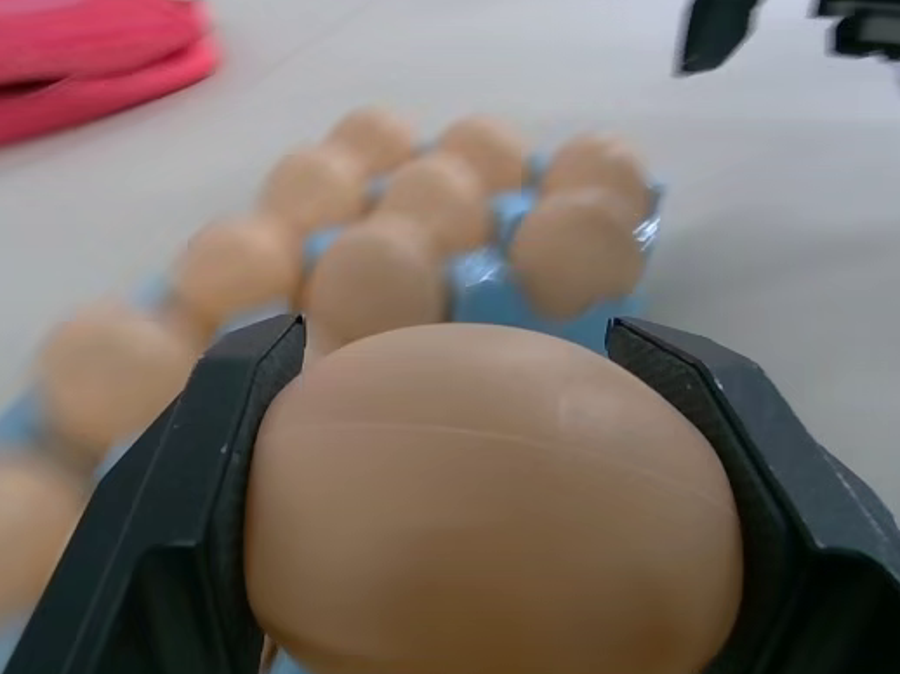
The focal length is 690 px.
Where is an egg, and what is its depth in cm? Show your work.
Pixel: (574, 251)
Edges: (514, 276), (631, 227)
Apparent size = sqrt((631 - 514)^2 + (276 - 227)^2) = 127 px
Actual size: about 3.6 cm
Distance = focal length * actual size / apparent size = 690 * 3.6 / 127 = 19.6 cm
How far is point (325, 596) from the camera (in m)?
0.061
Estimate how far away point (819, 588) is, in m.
0.057
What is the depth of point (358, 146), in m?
0.273
